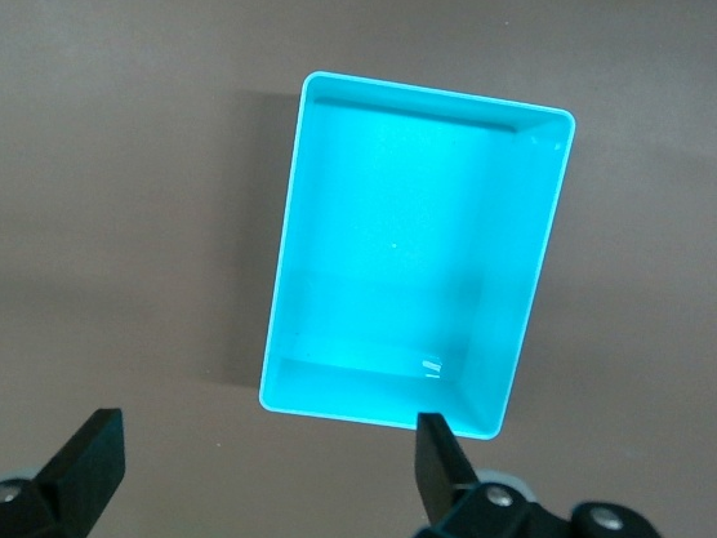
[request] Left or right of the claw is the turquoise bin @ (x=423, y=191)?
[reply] right
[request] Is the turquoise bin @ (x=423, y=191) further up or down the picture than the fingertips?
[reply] up
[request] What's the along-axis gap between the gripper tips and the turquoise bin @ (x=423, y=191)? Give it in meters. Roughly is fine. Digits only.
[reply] 0.39
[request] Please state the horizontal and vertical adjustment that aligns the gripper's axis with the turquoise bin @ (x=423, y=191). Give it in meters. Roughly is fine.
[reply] right: 0.14 and up: 0.07
